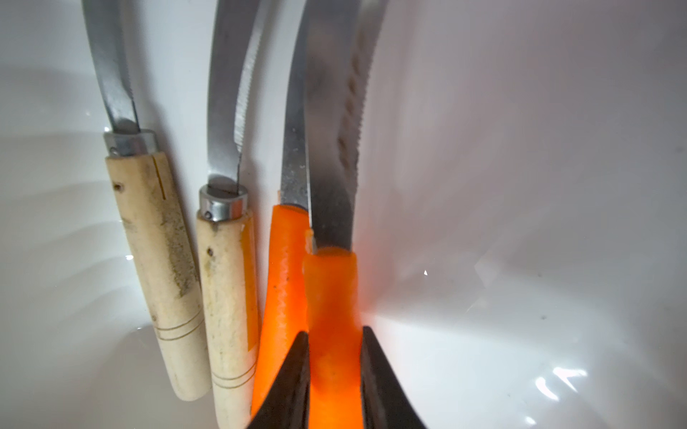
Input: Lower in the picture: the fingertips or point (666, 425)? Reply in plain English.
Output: In the picture, point (666, 425) appears lower than the fingertips.
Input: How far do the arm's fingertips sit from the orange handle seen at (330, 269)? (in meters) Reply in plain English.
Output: Straight-line range from the fingertips to the orange handle seen at (330, 269): 0.038 meters.
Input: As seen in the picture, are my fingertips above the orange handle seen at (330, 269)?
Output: No.
